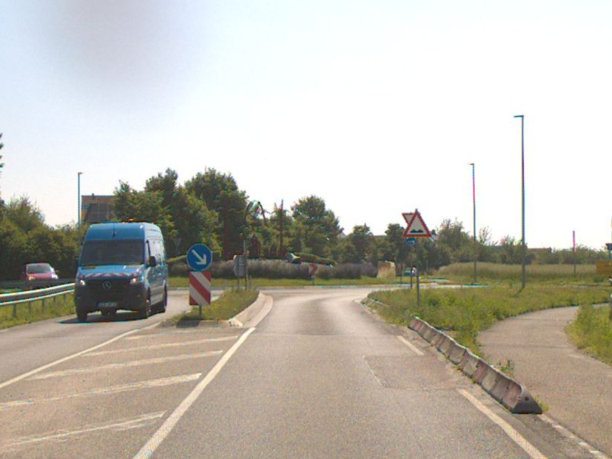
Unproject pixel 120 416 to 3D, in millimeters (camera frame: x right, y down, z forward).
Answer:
(-1808, 1733, 12605)

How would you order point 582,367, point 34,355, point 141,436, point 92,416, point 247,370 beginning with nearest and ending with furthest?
point 141,436 → point 92,416 → point 247,370 → point 582,367 → point 34,355

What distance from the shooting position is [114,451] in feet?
33.8

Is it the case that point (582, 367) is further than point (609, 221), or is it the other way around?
point (609, 221)

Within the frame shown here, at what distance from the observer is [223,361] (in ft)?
62.8

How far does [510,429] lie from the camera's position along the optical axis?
11.7 meters

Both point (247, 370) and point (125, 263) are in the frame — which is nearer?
point (247, 370)

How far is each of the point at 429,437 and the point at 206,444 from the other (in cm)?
198

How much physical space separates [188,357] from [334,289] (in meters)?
46.9

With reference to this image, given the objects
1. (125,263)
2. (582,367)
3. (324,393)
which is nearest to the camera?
(324,393)

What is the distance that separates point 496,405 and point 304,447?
12.1 feet

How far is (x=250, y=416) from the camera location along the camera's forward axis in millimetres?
12748

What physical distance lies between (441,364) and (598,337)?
255 inches

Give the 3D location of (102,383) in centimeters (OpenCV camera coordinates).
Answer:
(-251, 183, 1605)

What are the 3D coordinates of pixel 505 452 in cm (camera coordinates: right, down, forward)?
(162, 173, 1042)

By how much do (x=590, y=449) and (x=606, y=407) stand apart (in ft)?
10.4

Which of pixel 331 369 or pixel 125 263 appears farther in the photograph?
pixel 125 263

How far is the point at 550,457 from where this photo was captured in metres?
10.1

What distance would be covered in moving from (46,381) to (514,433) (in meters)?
7.23

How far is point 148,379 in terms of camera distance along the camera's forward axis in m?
16.4

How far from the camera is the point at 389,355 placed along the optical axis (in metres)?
20.8

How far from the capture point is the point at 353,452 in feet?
33.9

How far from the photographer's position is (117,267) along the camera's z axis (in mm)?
35907
